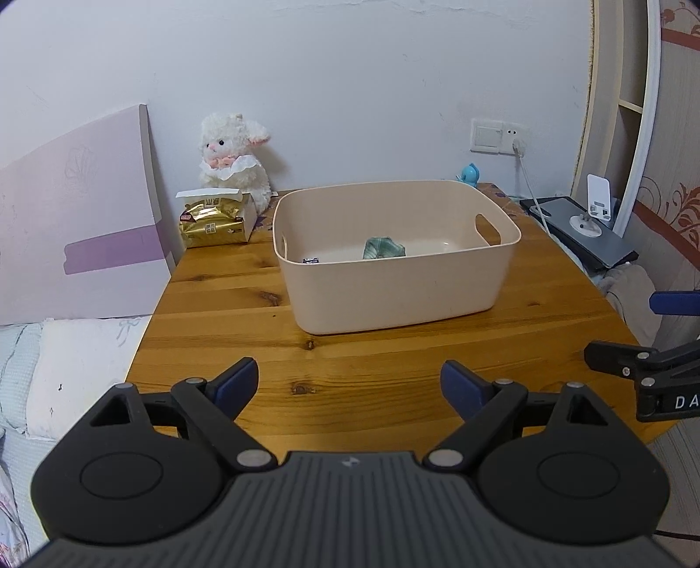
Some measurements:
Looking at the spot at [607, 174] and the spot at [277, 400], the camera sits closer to the spot at [277, 400].
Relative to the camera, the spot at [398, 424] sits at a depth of 30.2 cm.
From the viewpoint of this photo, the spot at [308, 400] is 32.9 cm away.
